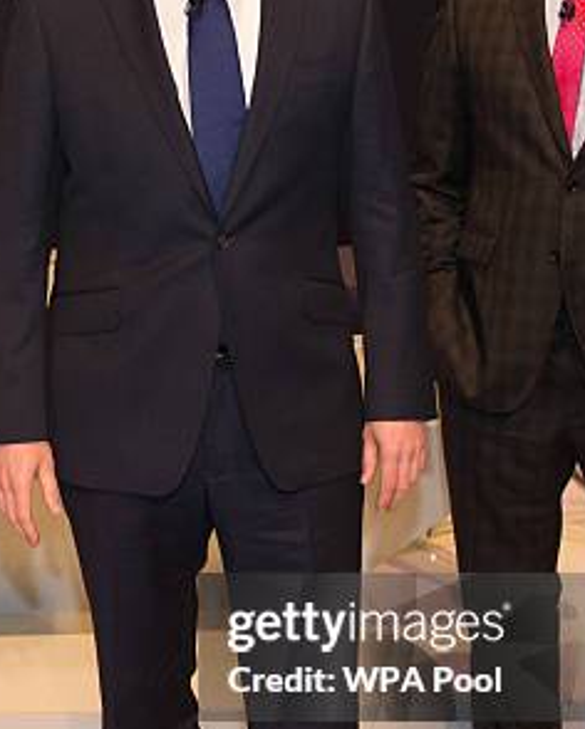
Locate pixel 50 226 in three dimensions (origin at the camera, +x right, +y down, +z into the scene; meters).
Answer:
(-0.31, -0.18, 2.49)

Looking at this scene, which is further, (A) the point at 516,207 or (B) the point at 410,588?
(B) the point at 410,588

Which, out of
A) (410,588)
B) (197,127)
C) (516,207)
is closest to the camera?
(197,127)

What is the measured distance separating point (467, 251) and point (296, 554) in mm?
853

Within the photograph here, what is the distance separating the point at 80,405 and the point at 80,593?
169 cm

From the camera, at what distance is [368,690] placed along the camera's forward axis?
3912mm

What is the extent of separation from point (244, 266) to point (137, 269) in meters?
0.14

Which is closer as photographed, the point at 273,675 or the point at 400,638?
the point at 273,675

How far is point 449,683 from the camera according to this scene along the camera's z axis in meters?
3.79

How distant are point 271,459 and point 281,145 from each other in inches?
15.5

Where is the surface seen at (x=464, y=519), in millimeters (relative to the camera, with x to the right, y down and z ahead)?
(289, 260, 3269)

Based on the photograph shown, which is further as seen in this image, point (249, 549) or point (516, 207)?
point (516, 207)

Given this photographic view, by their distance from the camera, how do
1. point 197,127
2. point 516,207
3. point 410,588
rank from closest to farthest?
point 197,127
point 516,207
point 410,588

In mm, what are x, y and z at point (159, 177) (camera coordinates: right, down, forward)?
(-164, -231, 2399)

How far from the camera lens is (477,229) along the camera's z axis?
3165 mm

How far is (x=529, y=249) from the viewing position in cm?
310

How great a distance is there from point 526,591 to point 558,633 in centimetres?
17

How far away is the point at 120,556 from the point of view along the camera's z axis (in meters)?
2.50

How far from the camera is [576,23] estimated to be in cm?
311

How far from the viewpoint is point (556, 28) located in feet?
10.3

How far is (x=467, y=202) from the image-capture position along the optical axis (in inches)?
128

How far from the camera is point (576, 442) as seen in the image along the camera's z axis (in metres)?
3.18

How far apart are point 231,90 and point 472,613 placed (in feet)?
4.12
